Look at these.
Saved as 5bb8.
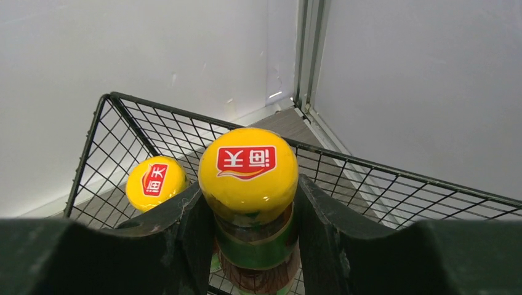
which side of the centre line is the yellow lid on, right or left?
left
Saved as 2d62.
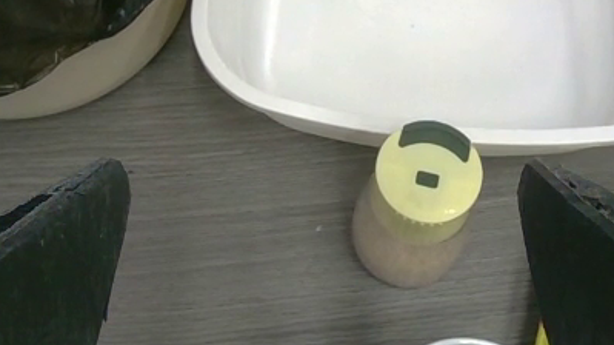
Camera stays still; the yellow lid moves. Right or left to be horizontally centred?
left
